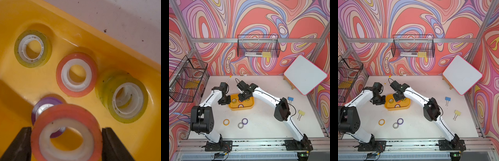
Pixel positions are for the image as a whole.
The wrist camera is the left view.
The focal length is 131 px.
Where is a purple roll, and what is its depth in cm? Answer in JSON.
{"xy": [44, 104], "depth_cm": 18.6}
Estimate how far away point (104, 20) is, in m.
0.181
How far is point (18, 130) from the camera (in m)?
0.187
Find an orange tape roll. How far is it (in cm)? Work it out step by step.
Location: (66, 110)
Edge pixels: (30, 138), (102, 138)
Size in pixels = 102 - 30 = 72 px
Real size: about 4.7 cm
Distance from the camera = focal length * real size / size in pixels = 131 * 4.7 / 72 = 8.6 cm
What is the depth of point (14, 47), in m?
0.179
